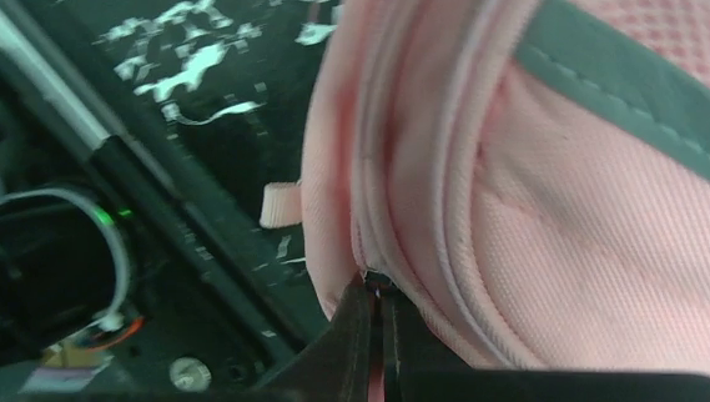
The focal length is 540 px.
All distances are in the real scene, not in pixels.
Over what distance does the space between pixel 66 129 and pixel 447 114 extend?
200 mm

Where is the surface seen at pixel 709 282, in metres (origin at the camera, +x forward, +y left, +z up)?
(0.146, -0.101, -0.023)

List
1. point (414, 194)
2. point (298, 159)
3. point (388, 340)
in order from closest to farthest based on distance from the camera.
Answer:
point (388, 340), point (414, 194), point (298, 159)

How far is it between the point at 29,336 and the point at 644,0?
0.22 m

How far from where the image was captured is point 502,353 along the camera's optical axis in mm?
144

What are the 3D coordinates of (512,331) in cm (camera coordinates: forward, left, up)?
(14.7, -4.4, -3.6)

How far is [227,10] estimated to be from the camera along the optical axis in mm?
214

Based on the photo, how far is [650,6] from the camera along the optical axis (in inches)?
5.41

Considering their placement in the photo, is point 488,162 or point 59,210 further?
point 59,210

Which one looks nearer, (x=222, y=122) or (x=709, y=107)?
(x=709, y=107)

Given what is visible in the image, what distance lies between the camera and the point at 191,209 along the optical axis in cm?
24.6

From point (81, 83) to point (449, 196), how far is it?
0.629 feet

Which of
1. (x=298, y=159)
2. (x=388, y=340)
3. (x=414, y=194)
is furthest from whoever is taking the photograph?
(x=298, y=159)

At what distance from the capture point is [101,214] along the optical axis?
0.801ft

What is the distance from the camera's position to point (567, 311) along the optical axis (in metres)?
0.15

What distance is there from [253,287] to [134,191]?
0.07m

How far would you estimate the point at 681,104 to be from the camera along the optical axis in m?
0.14

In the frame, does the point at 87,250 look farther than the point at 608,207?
Yes

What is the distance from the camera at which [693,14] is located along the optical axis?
0.14 meters

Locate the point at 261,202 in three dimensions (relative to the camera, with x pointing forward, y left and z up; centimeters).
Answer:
(23.2, 3.9, -0.1)

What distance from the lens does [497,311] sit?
145mm

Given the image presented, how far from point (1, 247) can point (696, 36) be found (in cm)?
23.5

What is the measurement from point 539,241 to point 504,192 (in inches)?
0.67
